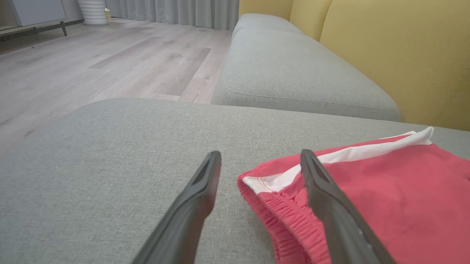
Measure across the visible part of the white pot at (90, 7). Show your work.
True size ≈ 28.3 cm
Opposite edges: (81, 9), (105, 6)
Size in pixels = √((105 − 81)² + (9 − 6)²) = 24 px
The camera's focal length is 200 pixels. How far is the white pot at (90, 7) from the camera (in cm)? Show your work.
Depth = focal length × true size / size in pixels = 200 × 28.3 / 24 = 235.8 cm
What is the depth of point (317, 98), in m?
0.542
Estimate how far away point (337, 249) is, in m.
0.067
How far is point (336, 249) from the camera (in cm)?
6.8
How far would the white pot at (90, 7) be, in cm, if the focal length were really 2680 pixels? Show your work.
Depth = focal length × true size / size in pixels = 2680 × 28.3 / 24 = 3160.2 cm
